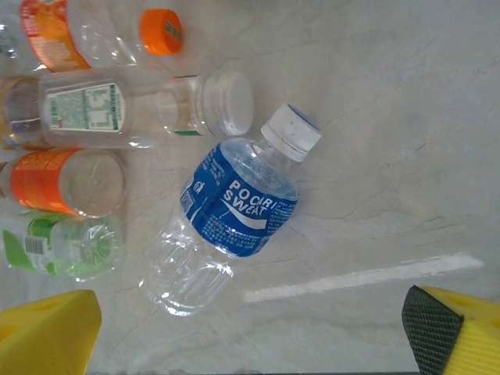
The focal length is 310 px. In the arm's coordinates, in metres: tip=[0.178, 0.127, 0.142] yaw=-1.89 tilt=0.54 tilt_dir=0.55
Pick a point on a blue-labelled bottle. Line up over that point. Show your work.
Blue-labelled bottle: pixel (233, 209)
Going straight down, the gripper lands at: (329, 217)
Offset right in the image ≈ -0.043 m
Offset up in the image ≈ 0.014 m
Image right, in the arm's axes = (cos(yaw), sin(yaw)) = (cos(-1.89), sin(-1.89)) = (-0.314, -0.949)
Image up, in the arm's axes = (-sin(yaw), cos(yaw)) = (0.949, -0.314)
Move = offset right × image right + offset up × image up = -0.043 × (-0.314, -0.949) + 0.014 × (0.949, -0.314) = (0.027, 0.036) m
Goal = tip + move = (0.178, 0.127) + (0.027, 0.036) = (0.205, 0.163) m
Distance to move = √(0.027² + 0.036²) = 0.045 m
Lined up before moving (within 0.02 m)? 0.045 ≥ 0.02, so no
